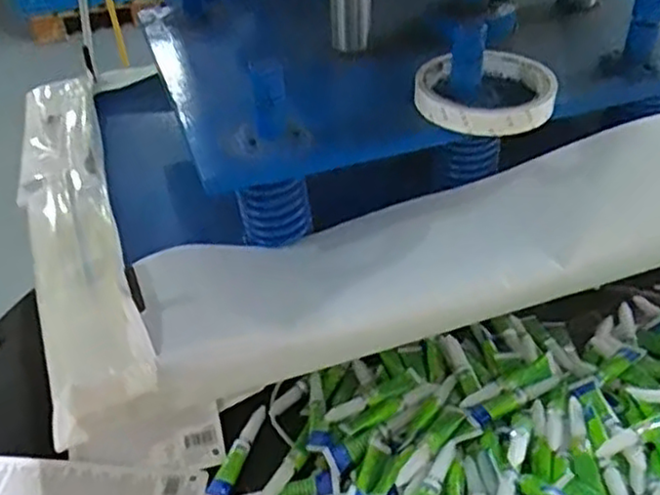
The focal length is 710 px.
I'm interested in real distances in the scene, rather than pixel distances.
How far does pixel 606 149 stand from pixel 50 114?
0.456 m

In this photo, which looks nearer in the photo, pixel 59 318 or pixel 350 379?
pixel 59 318

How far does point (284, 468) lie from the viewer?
50.3 centimetres

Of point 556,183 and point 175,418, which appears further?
point 175,418

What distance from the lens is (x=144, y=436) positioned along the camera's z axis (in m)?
0.538

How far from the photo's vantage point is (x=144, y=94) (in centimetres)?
63.7

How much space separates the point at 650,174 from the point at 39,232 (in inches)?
16.68

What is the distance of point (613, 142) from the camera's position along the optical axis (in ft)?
1.590

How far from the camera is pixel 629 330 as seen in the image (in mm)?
603

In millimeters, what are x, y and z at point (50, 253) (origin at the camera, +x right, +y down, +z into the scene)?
(-186, 4, 473)

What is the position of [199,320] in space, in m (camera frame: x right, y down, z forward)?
(-0.076, 0.043, 0.417)

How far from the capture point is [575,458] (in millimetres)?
472

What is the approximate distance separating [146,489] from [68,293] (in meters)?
0.164

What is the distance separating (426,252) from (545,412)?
6.19 inches

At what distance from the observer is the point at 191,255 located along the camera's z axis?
0.447 meters

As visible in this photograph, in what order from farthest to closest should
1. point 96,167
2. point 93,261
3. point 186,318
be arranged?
point 96,167 > point 93,261 > point 186,318

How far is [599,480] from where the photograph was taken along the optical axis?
459 mm

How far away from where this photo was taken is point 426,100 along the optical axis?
457mm

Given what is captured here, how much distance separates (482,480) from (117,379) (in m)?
0.251

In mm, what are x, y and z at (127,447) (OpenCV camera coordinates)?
(-152, 150, 534)

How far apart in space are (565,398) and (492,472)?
8.1 cm

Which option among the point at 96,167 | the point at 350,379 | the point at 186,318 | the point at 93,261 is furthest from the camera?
the point at 350,379

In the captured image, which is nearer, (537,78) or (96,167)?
(537,78)
